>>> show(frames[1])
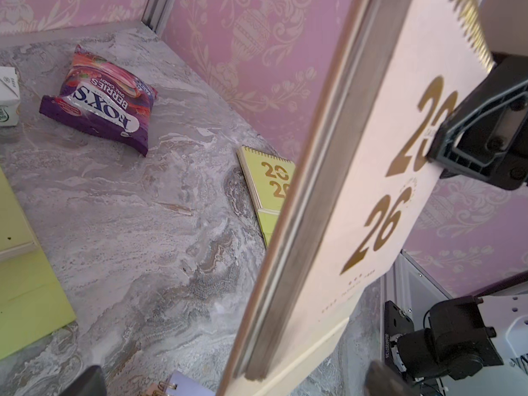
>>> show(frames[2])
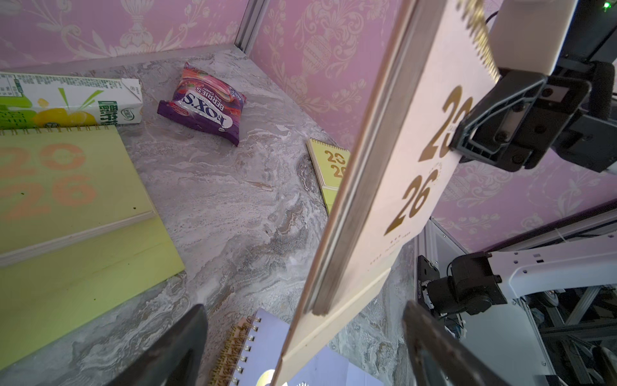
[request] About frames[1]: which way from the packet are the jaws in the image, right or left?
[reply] right
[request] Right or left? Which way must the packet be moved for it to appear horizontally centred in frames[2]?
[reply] right
